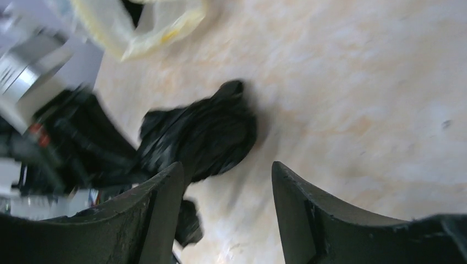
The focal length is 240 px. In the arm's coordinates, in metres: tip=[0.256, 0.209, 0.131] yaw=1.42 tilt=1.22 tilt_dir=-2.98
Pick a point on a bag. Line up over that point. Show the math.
Bag: pixel (130, 27)
Going straight down, the gripper lands at: (305, 175)
Gap right in the image: about -0.247 m
Gap up in the image: about 0.247 m
Image right, in the arm's axes = (cos(yaw), sin(yaw)) = (cos(1.42), sin(1.42)) = (0.150, 0.989)
Image up, in the arm's axes = (-sin(yaw), cos(yaw)) = (-0.989, 0.150)
Move = gap right * image right + gap up * image up = -0.247 * (0.150, 0.989) + 0.247 * (-0.989, 0.150) = (-0.281, -0.207) m
Goal = tip + move = (0.256, 0.209) + (-0.281, -0.207) = (-0.025, 0.002) m
Length of the move = sqrt((-0.281)^2 + (-0.207)^2) = 0.349 m
Lined up to begin with (within 0.02 m)? 0.349 >= 0.02, so no
